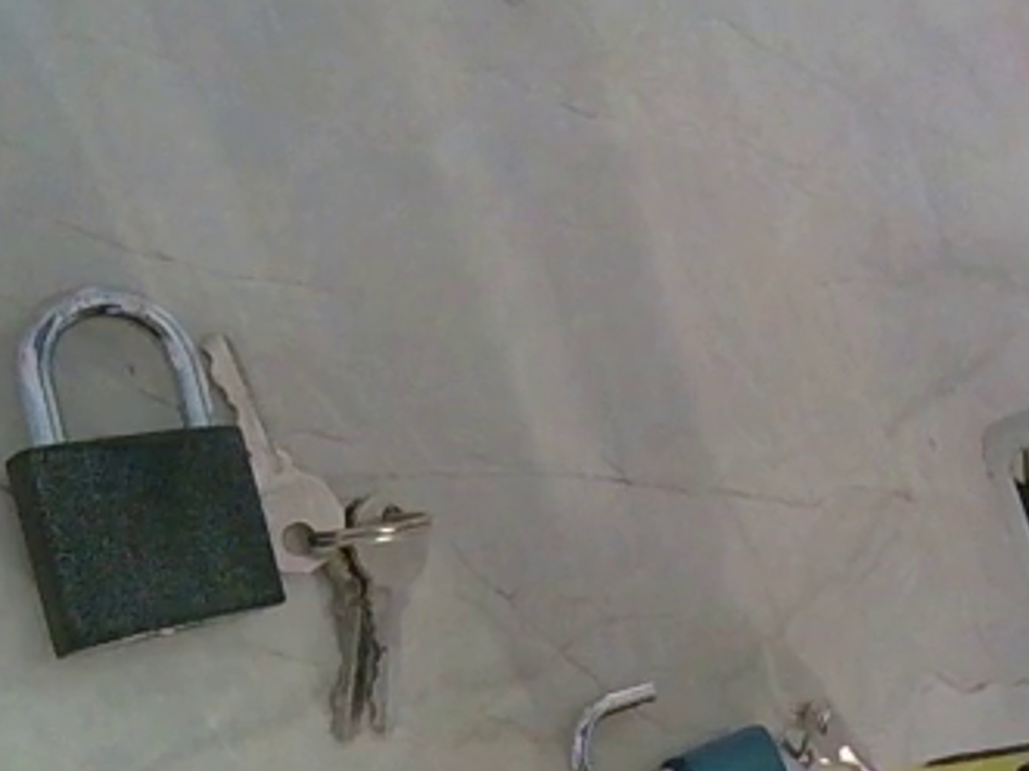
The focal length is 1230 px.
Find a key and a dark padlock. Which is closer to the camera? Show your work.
Key: at (303, 505), depth ≈ 19.4 cm
Dark padlock: at (144, 523), depth ≈ 16.8 cm
Compare the depths: 16.8 < 19.4
Closer to the camera: dark padlock
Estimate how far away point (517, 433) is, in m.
0.231
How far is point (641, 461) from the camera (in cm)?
25.2
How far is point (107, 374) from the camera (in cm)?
18.0
